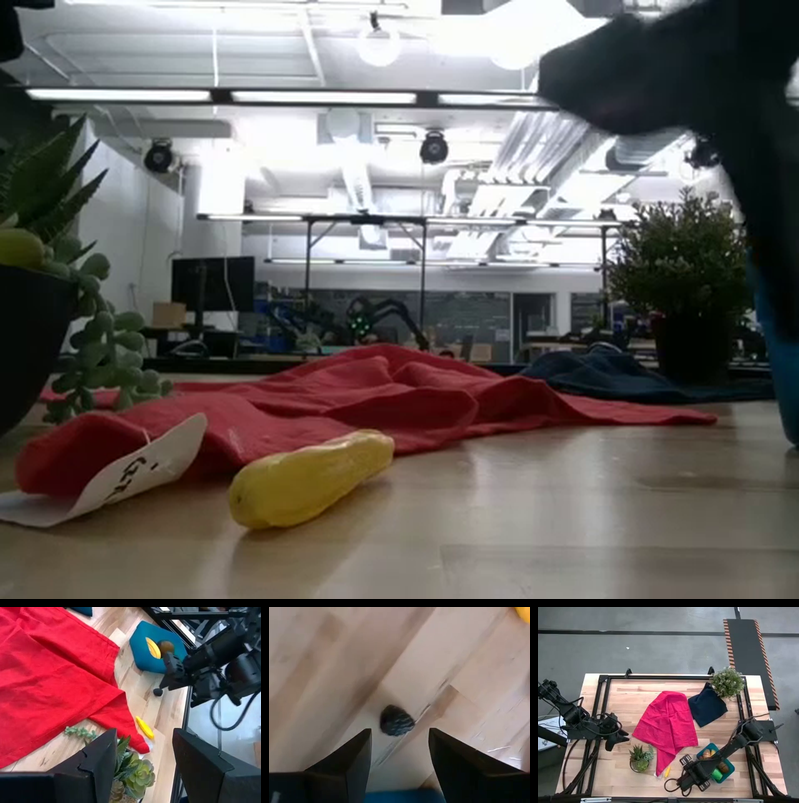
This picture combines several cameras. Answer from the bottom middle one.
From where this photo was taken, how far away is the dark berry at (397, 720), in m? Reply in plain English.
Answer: The camera is separated from the dark berry at (397, 720) by 0.125 meters.
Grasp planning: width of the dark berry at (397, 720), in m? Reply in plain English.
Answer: The width across the dark berry at (397, 720) works out to 0.025 meters.
